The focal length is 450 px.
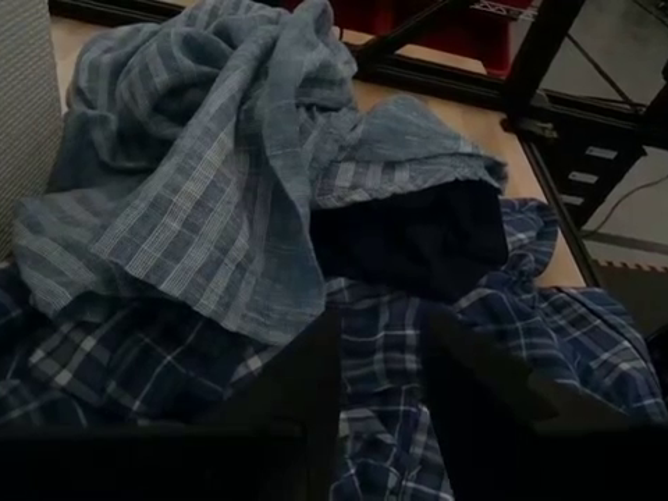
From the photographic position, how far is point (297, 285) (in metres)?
0.222

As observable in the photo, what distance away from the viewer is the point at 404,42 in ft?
1.894

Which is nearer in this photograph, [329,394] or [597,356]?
[329,394]

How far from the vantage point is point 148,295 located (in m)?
0.219

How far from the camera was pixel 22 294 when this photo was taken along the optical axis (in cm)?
22.8

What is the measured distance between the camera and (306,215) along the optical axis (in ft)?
0.720

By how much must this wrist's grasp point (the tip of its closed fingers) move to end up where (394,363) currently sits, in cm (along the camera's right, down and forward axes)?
(1.9, 3.8, 12.1)

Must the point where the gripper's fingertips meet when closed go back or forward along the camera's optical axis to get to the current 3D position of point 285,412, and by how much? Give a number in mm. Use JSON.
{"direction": "back", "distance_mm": 49}

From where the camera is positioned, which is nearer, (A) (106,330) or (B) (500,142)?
(A) (106,330)

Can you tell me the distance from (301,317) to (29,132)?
0.698 feet

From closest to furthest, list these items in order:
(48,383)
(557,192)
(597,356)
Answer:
(48,383)
(597,356)
(557,192)

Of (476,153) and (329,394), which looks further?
(476,153)

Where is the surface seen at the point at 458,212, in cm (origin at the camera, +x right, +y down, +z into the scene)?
(7.1, -2.2, 25.5)

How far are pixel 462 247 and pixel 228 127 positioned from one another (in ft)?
0.470

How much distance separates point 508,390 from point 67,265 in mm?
200

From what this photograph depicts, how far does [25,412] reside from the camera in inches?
7.56

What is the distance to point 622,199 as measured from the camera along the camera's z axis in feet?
6.789

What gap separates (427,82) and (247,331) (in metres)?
0.505

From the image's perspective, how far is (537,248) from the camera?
34.9cm

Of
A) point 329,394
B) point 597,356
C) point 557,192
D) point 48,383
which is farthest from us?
point 557,192

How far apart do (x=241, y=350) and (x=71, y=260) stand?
0.086m

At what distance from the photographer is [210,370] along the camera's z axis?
8.08 inches

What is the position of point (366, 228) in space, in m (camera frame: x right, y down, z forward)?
(0.018, -0.012, 0.246)

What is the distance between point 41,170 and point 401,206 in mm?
240

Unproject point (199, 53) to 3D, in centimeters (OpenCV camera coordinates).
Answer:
(-7.4, -10.9, 25.0)

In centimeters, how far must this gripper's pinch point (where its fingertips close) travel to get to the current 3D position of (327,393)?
3.5

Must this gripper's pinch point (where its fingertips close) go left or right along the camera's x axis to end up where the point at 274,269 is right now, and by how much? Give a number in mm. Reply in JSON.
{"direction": "left", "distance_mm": 41}
